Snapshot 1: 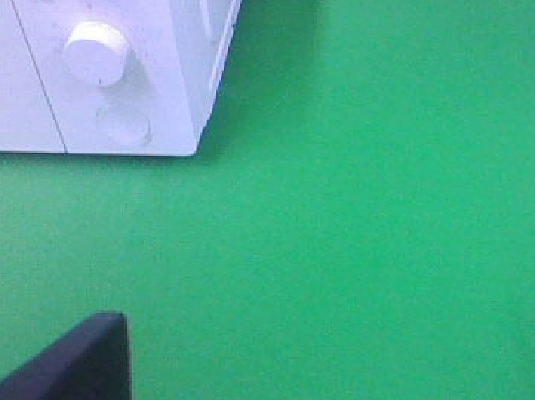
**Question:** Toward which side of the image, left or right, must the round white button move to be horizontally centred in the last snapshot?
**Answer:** Right.

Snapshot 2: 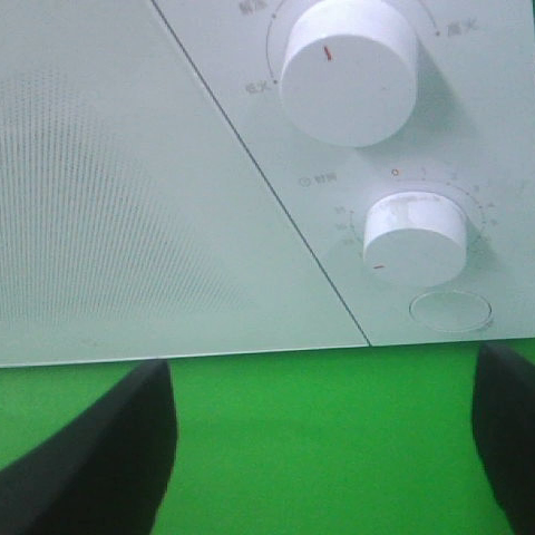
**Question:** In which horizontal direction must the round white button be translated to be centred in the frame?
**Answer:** Left.

